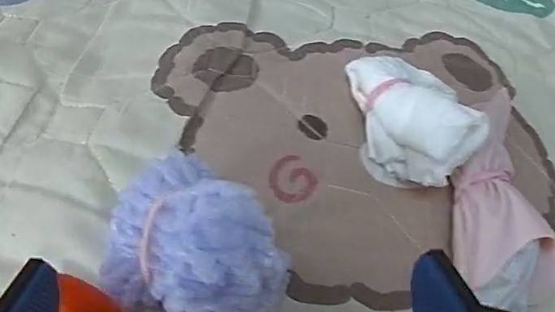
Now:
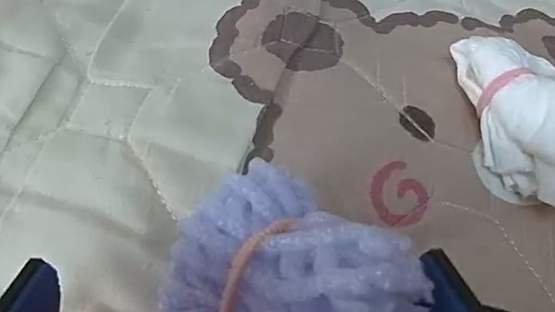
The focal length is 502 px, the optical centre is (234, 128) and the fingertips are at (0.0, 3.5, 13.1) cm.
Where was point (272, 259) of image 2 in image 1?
[172, 208]
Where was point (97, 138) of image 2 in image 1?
[66, 144]
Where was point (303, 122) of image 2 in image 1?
[219, 128]
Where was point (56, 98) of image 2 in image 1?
[36, 116]
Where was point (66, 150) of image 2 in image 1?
[43, 153]
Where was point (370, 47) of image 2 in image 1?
[282, 71]
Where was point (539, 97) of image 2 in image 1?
[407, 99]
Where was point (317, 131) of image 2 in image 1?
[230, 135]
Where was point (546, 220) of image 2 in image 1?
[425, 199]
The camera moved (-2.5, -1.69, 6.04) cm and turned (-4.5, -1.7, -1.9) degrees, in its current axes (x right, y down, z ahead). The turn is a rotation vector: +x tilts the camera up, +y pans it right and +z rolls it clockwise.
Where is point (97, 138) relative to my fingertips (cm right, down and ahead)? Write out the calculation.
Same point in image 1: (66, 144)
Lens distortion: small
With the camera's turn undone = (66, 144) rotated by (4.5, 1.7, 1.9) degrees = (82, 99)
Shift in y = 99 - 138 = -39 px
Pixels from centre = 99 - 128 = -29 px
Depth = (focal length * move down - pixels from centre * move ahead) / shift = (502 * (-1.69) - (-29) * 6.04) / (-39) = (-848.38 - (-175.16)) / (-39) = -673.22 / (-39) = 17.3 cm
Right of the camera = (x - centre x) * depth / focal length = (97 - 234) * 17.3 / 502 = -4.7 cm
Down from the camera = (y - centre y) * depth / focal length = (138 - 128) * 17.3 / 502 = 0.3 cm
From the fingertips = (right, down, depth) - fingertips = (-4.7, 0.3, 17.3) - (0.0, 3.5, 13.1) = (-4.7, -3.2, 4.2) cm
Between the fingers? no
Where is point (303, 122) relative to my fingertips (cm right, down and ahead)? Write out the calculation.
Same point in image 1: (219, 128)
Lens distortion: small
With the camera's turn undone = (219, 128) rotated by (4.5, 1.7, 1.9) degrees = (235, 88)
Shift in x = 235 - 303 = -68 px
Pixels from centre = 235 - 234 = 1 px
Depth = (focal length * move right - pixels from centre * move ahead) / shift = (502 * (-2.5) - 1 * 6.04) / (-68) = (-1255 - 6.04) / (-68) = -1261.04 / (-68) = 18.5 cm
Right of the camera = (x - centre x) * depth / focal length = (303 - 234) * 18.5 / 502 = 2.5 cm
Down from the camera = (y - centre y) * depth / focal length = (122 - 128) * 18.5 / 502 = -0.2 cm
From the fingertips = (right, down, depth) - fingertips = (2.5, -0.2, 18.5) - (0.0, 3.5, 13.1) = (2.5, -3.7, 5.4) cm
Between the fingers? no
